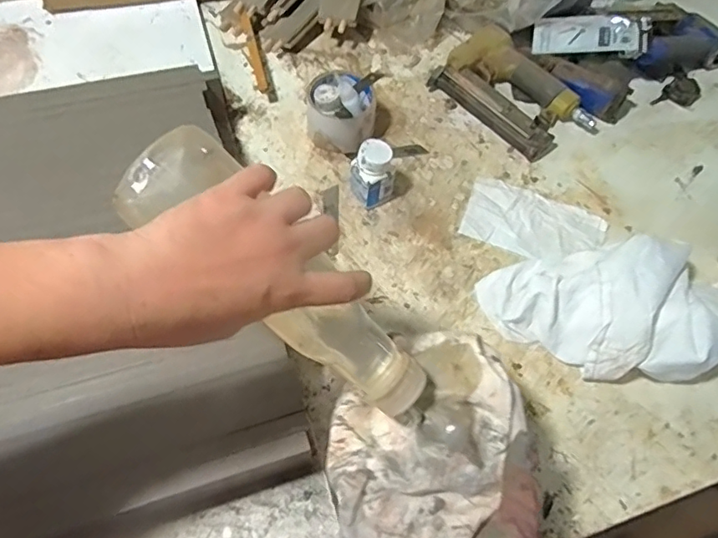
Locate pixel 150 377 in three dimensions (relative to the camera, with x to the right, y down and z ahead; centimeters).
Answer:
(-16.6, 8.6, 43.4)

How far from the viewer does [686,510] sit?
1220mm

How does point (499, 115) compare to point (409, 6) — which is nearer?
point (499, 115)

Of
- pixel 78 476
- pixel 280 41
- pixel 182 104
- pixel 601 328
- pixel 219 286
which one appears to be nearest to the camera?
pixel 219 286

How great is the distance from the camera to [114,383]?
0.43m

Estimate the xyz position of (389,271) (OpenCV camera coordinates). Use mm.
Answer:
(33, 3, 592)

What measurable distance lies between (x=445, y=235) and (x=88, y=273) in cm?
44.1

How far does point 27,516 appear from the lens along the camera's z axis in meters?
0.38

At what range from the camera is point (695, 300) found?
52.1 cm

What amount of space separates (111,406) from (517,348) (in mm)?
377

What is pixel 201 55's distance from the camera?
2.437 feet

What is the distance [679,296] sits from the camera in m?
0.53

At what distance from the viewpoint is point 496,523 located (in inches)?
13.50

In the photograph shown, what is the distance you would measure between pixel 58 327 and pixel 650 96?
808 millimetres

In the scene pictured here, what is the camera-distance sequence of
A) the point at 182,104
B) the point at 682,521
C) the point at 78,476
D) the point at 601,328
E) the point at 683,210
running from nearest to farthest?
the point at 78,476 → the point at 601,328 → the point at 182,104 → the point at 683,210 → the point at 682,521

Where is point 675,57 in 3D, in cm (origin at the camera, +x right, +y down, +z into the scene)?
(45.4, -30.4, 78.2)

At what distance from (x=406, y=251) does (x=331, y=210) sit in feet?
0.33

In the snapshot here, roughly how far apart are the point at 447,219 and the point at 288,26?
1.241 ft

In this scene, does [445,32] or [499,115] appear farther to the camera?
[445,32]

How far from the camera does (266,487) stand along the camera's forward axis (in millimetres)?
456

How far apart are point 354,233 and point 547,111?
12.70 inches

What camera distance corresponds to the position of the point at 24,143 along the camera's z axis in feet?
1.81

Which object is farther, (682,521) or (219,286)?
(682,521)
